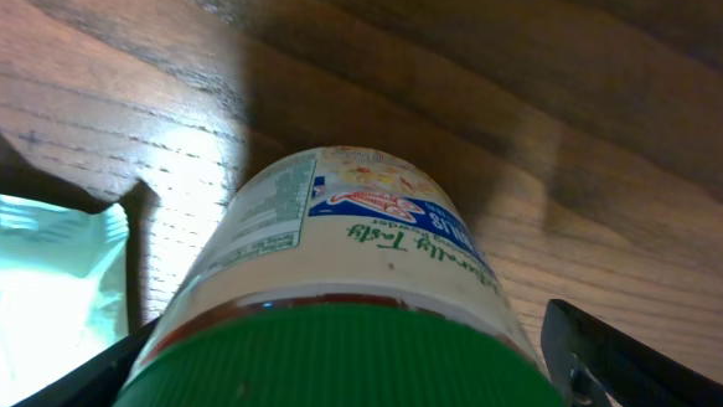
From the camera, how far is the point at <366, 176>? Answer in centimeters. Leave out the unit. 8
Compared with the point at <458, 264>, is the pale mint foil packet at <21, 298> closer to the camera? No
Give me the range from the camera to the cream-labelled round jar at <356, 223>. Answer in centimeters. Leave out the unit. 6
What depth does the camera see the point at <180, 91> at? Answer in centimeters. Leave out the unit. 9
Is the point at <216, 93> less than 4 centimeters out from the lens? No
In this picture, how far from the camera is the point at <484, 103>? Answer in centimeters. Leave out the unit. 10
